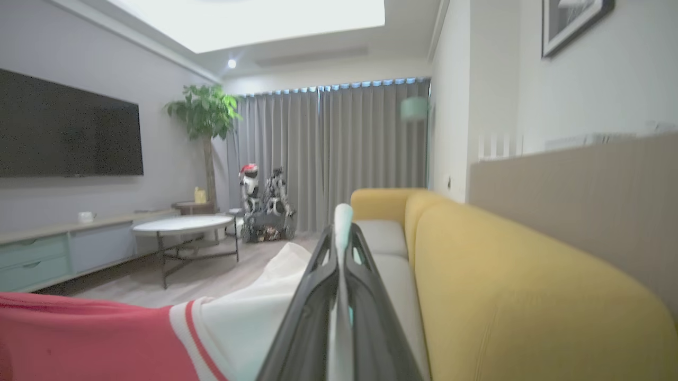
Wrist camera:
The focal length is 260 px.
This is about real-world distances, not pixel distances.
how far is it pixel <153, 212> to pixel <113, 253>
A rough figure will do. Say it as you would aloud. fifty-two centimetres
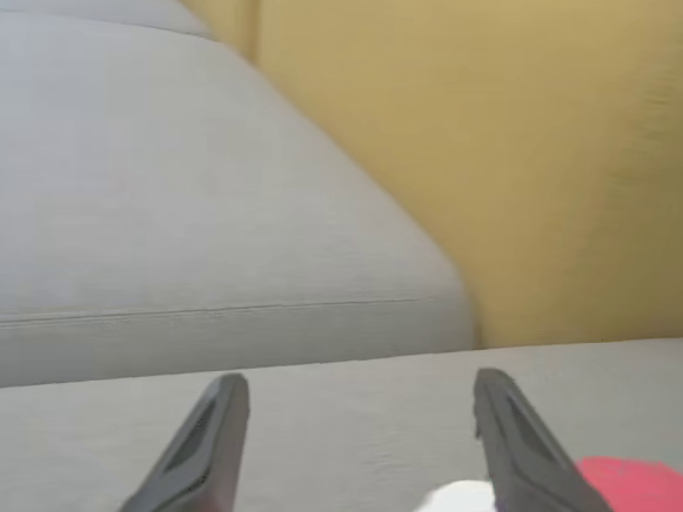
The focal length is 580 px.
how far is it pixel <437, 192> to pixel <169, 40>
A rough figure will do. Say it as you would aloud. seventy-eight centimetres
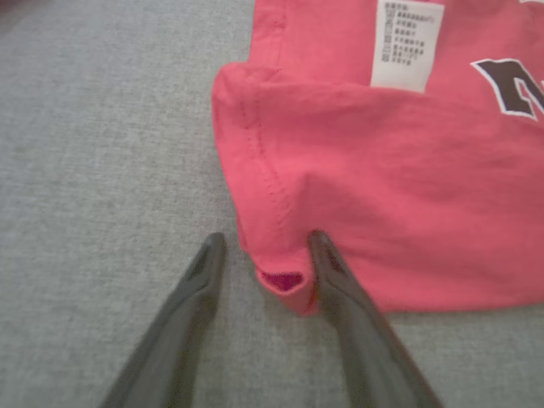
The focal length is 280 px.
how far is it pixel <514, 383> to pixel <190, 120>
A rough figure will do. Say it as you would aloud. sixteen centimetres
